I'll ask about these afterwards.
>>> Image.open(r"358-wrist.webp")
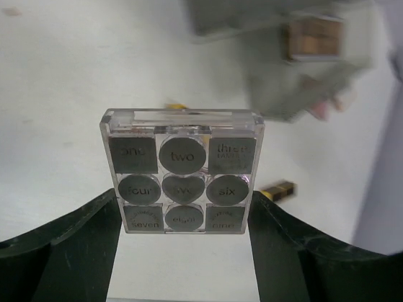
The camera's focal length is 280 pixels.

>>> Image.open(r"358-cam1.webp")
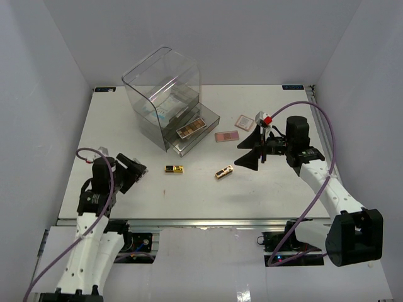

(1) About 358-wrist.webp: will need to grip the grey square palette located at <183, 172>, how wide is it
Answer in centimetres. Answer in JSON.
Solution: {"answer_cm": 5.6}
